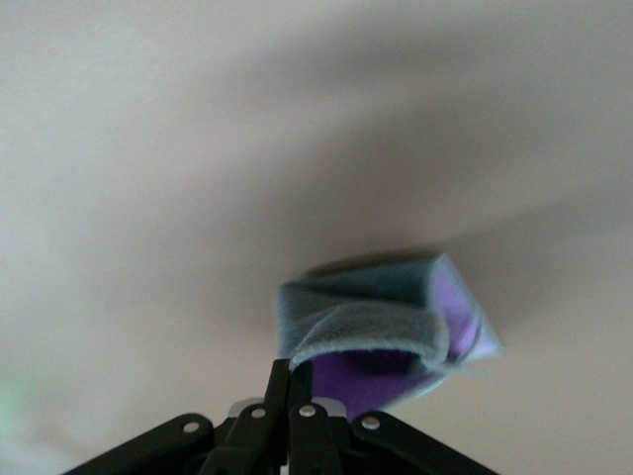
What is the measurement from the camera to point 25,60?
0.249 m

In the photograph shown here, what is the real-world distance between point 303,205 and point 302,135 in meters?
0.049

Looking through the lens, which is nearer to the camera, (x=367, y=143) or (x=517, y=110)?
(x=517, y=110)

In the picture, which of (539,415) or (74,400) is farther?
(74,400)

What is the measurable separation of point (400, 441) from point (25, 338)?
527 mm

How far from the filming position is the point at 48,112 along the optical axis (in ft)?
0.878

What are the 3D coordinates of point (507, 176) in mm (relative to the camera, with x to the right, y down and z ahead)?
(109, -36, 219)

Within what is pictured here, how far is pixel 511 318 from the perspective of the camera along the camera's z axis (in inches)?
10.83

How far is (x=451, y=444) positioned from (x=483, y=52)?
0.359 metres

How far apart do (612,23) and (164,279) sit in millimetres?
344

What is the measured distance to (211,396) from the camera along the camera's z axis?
0.434 m

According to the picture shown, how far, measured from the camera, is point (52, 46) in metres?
0.238

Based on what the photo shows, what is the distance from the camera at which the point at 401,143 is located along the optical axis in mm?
223

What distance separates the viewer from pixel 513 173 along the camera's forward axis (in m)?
0.217

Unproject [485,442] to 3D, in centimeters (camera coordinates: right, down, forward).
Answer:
(16.0, 19.6, 36.5)

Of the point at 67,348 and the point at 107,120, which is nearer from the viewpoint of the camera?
the point at 107,120

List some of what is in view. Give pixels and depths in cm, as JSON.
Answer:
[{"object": "towel", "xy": [382, 332], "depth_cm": 18.4}]

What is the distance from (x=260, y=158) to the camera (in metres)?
0.250
